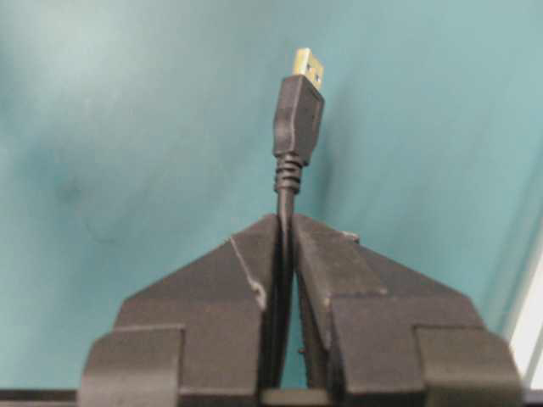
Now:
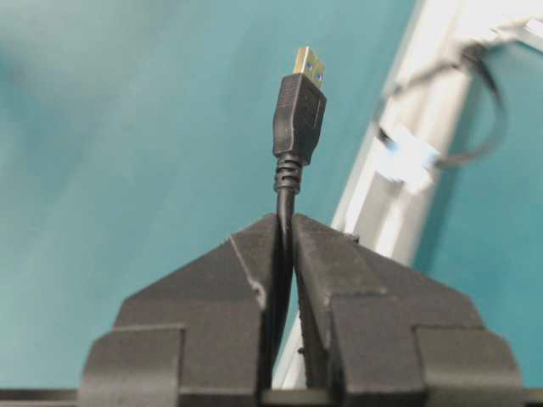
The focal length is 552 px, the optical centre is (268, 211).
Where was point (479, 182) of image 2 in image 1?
out of view
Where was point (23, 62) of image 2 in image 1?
[75, 169]
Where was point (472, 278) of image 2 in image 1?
out of view
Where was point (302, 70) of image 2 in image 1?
moved
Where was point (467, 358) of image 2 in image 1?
on the gripper
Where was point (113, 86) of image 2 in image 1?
[190, 209]
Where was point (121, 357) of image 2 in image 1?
on the gripper
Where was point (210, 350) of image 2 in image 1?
on the gripper
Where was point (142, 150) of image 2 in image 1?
hidden
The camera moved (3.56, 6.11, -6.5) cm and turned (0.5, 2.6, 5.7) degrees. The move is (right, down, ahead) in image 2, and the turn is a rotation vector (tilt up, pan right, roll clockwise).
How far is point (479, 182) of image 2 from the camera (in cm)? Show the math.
Same point in image 1: out of view, so can't triangulate
Depth ≈ 26.9 cm
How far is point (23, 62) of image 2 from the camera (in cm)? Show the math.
Same point in image 1: (75, 169)
Lens distortion: small
Corrected for the turn = (75, 169) rotated by (-0.5, -2.6, -5.7) degrees = (43, 194)
Disparity in y = 194 − 62 = 132 px
Pixels from centre = 194 − 211 = -17 px
Depth = (focal length × move down − pixels from centre × move ahead) ÷ disparity = (552 × 6.11 − (-17) × (-6.5)) ÷ 132 = (3372.72 − 110.5) ÷ 132 = 3262.22 ÷ 132 = 24.7 cm
